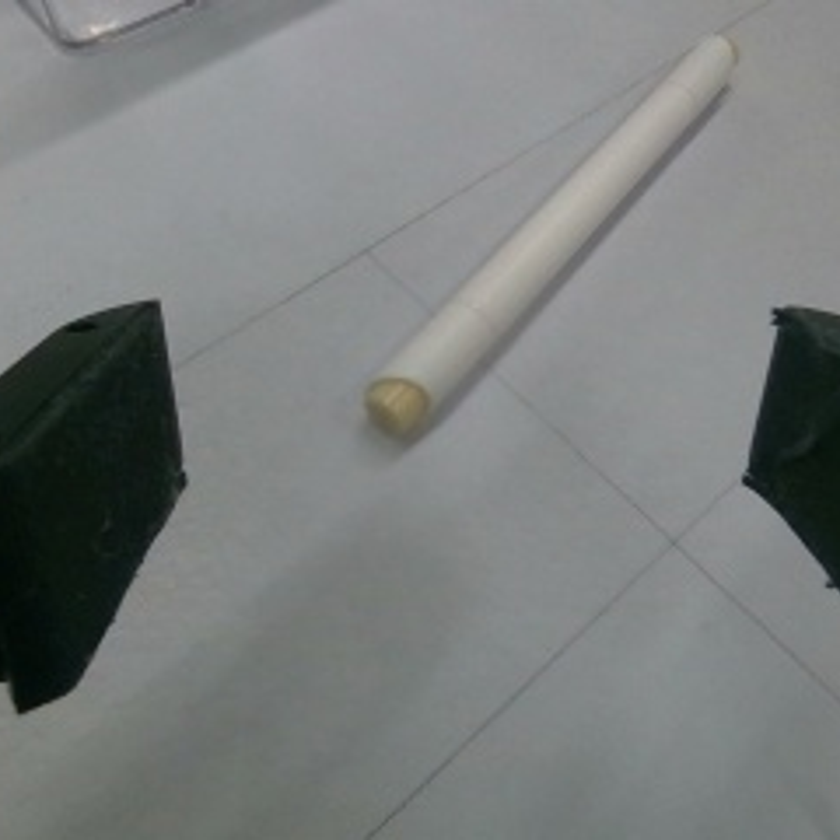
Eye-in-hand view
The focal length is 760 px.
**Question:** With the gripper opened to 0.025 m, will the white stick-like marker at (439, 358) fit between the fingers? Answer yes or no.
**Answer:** Yes

